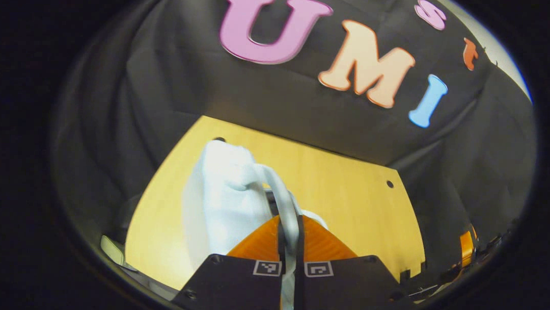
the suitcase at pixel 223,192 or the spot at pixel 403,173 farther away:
spot at pixel 403,173
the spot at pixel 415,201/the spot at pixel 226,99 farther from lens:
spot at pixel 415,201
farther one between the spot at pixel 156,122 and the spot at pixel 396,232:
spot at pixel 156,122
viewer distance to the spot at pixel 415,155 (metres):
0.628
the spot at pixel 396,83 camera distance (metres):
0.391
